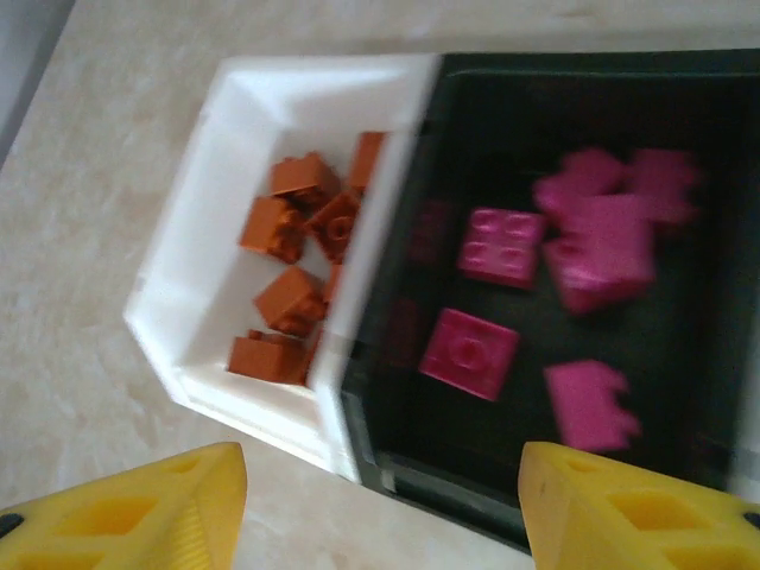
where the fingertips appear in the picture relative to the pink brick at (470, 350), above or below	below
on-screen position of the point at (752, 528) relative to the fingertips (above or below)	below
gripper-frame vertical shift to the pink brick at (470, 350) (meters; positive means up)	-0.042
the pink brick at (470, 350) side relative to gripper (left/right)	right
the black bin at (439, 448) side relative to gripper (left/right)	right
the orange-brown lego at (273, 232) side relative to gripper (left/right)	left
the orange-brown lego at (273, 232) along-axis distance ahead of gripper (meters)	0.178
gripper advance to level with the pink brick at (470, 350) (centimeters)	10.6
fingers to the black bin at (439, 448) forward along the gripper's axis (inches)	3.9
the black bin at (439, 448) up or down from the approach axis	down
